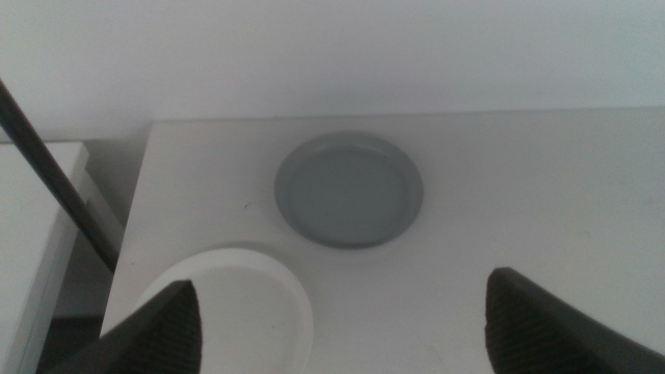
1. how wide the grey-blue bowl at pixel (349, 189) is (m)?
0.188 meters
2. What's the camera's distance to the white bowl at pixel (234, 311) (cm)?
50.4 centimeters
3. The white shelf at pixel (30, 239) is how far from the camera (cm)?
55.1 centimeters
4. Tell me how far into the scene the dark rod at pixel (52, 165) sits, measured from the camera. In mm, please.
431 millimeters
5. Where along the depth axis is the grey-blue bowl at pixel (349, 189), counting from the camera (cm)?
60.5 centimeters
